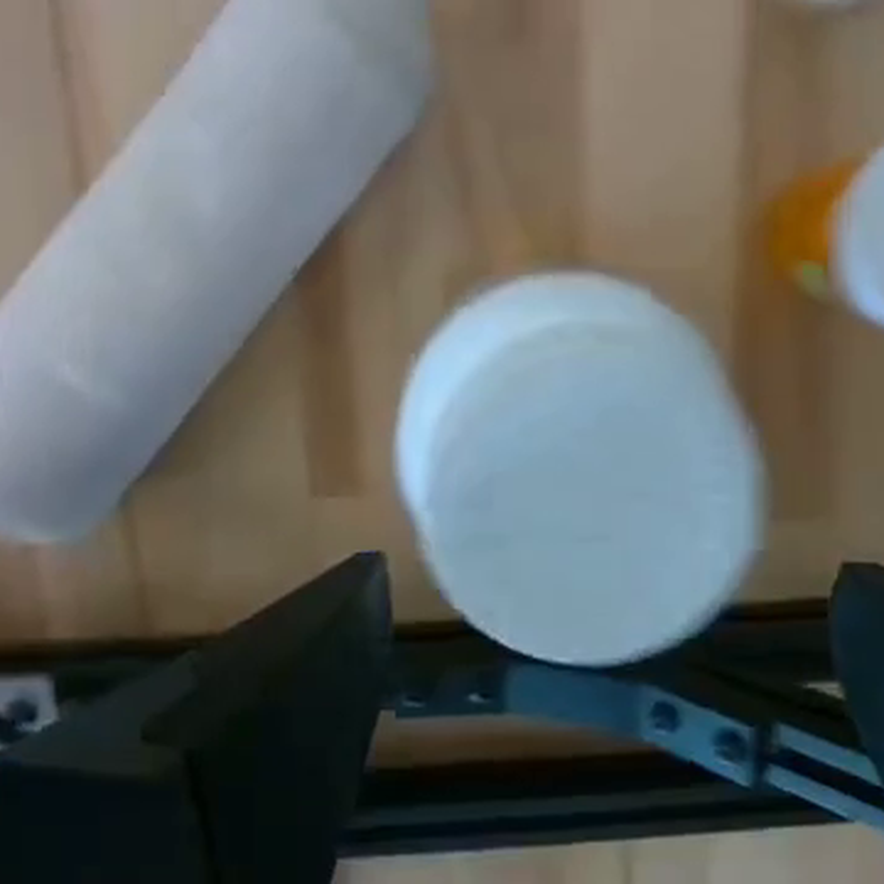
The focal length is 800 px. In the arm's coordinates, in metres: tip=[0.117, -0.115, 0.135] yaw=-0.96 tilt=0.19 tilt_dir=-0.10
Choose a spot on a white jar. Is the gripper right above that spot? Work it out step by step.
White jar: pixel (583, 467)
Spot straight below the gripper: (613, 588)
Offset right in the picture ≈ -0.004 m
Offset up in the picture ≈ 0.016 m
Picture right, in the arm's axes = (cos(yaw), sin(yaw)) = (cos(-0.96), sin(-0.96)) = (0.574, -0.819)
Picture up, in the arm's axes = (-sin(yaw), cos(yaw)) = (0.819, 0.574)
Move = offset right * picture right + offset up * picture up = -0.004 * (0.574, -0.819) + 0.016 * (0.819, 0.574) = (0.011, 0.012) m
Target = tip + move = (0.117, -0.115) + (0.011, 0.012) = (0.128, -0.103) m
Distance to move = sqrt(0.011^2 + 0.012^2) = 0.016 m
Lined up (within 0.02 m)? 0.016 < 0.02, so yes
